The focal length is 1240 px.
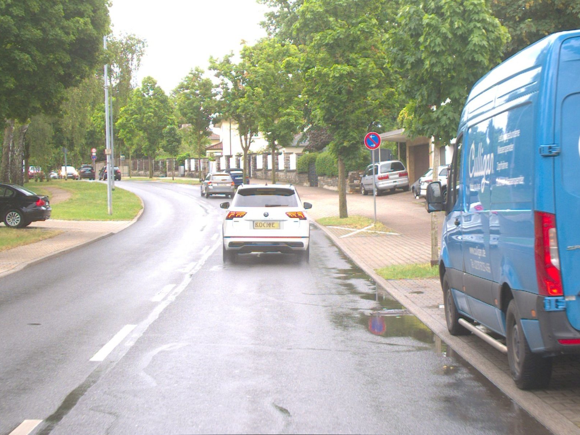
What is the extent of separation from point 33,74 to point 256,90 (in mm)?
44819

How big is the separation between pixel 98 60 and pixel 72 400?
26796mm

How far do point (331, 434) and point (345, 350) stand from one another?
403 centimetres

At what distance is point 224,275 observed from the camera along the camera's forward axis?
2252cm

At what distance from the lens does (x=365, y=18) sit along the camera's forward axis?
44.1 metres

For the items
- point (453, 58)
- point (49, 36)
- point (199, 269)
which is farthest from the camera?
point (49, 36)

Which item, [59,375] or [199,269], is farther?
[199,269]

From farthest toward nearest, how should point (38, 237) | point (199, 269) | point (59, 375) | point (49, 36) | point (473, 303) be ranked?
1. point (38, 237)
2. point (49, 36)
3. point (199, 269)
4. point (473, 303)
5. point (59, 375)

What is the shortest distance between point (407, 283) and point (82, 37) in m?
15.8

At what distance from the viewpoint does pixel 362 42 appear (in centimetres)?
4384

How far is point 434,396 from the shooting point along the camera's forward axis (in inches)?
376

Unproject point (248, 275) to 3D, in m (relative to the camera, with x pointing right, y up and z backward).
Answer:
(-0.75, -1.05, -22.60)

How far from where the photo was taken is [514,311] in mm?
9893

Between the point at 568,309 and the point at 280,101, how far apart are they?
61.9m

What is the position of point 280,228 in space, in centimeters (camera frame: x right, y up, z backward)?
(-19, -23, -2473)

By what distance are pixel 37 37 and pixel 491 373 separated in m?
23.5

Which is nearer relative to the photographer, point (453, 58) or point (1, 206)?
point (453, 58)

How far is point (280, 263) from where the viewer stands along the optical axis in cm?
2599

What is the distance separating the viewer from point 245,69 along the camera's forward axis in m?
79.8

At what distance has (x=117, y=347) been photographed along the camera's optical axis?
1266 cm

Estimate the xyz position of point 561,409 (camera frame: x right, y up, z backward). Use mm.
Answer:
(1853, -1301, -8519)

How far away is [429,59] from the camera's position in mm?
21982
